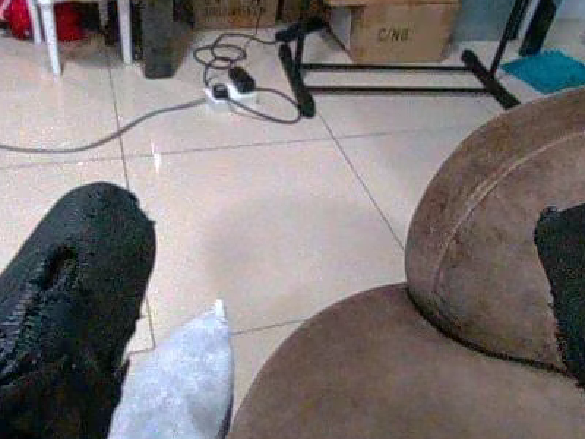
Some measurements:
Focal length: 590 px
Camera-to-grey pillow at column 168, row 423 range? Reply in plain English. -> It's 572 mm away.
Estimate the real-world distance between the grey pillow at column 168, row 423 and pixel column 10, row 296. Reply in plain English. -> Roughly 540 mm.
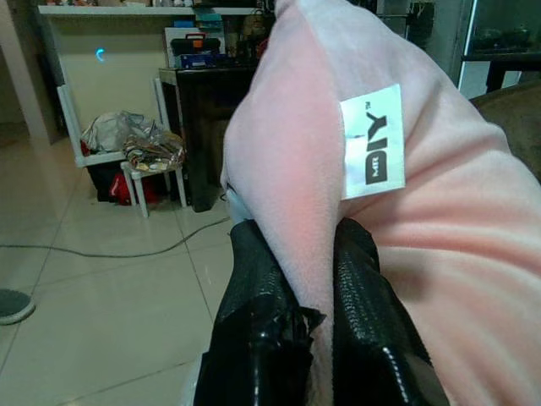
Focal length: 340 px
Camera-to-pixel column 483, row 223 range? Reply in plain English. -> It's 101 mm away.
Estimate the real-world distance between the white label at column 374, row 141 and pixel column 427, row 274. Reply in plain English. -> Roughly 42 mm.
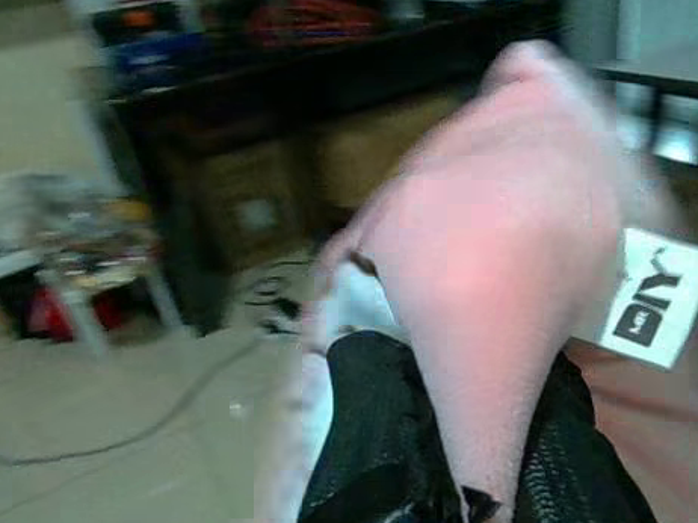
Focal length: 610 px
Camera-to-pixel column 466, row 460 range? Reply in plain English. -> It's 61 mm away.
Estimate the real-world distance between pixel column 466, row 460 and the white tag at column 651, row 297. Reply in plain English. -> Roughly 44 mm.
